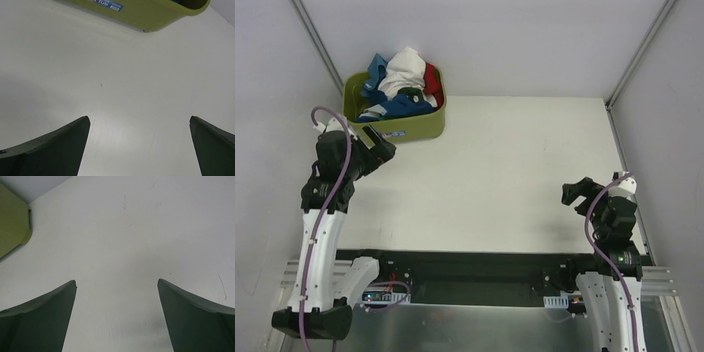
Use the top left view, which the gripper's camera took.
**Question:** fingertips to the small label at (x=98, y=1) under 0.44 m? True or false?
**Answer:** true

